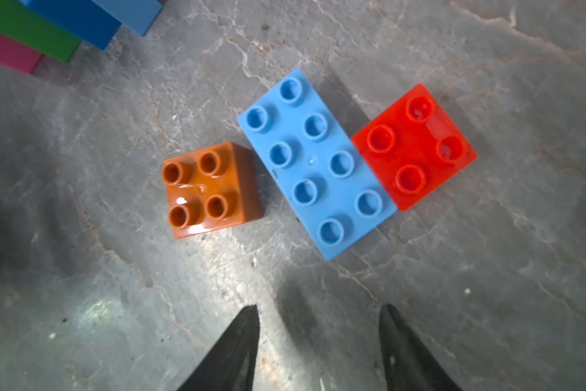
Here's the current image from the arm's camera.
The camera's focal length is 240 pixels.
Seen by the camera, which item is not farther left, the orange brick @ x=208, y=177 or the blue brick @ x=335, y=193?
the blue brick
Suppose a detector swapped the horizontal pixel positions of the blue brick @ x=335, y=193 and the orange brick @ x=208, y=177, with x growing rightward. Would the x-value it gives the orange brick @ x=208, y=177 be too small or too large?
too large
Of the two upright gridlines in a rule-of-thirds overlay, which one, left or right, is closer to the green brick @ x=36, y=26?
left
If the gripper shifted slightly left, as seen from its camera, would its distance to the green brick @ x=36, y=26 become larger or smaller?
smaller
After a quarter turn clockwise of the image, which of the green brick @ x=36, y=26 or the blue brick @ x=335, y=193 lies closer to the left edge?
the blue brick
